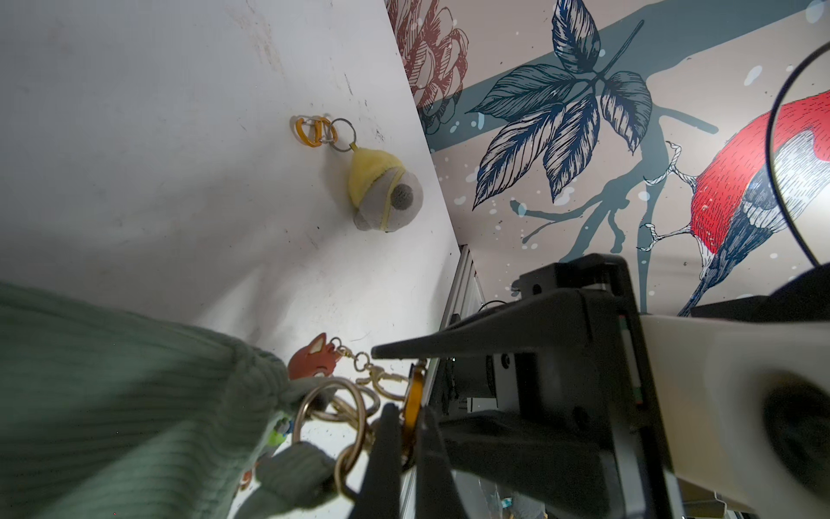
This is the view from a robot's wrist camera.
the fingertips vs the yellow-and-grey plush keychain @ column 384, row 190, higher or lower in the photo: lower
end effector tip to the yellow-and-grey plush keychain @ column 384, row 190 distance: 19.9 cm
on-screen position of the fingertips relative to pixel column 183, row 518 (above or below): above
